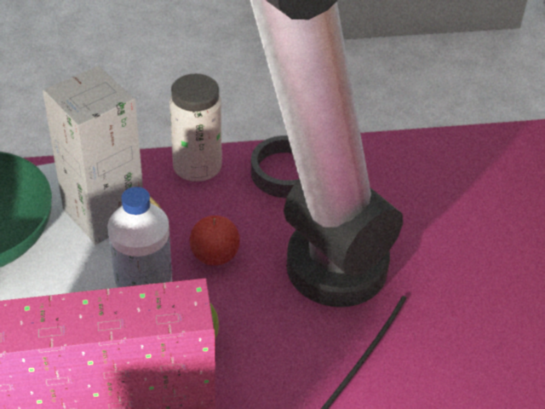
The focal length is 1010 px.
> distance from camera to the bottle near x=140, y=241? Report lengths in inches. Roughly is fine. Answer in a sentence.
I'd estimate 43 inches.
> how far away is the jar near x=196, y=127 from the camera in this shot
Report lengths in inches. Roughly is fine. Answer in a sentence.
I'd say 48 inches.
> the depth at the box near x=93, y=147? Report lengths in inches. Roughly is fine. Answer in a sentence.
It's roughly 44 inches from the lens.
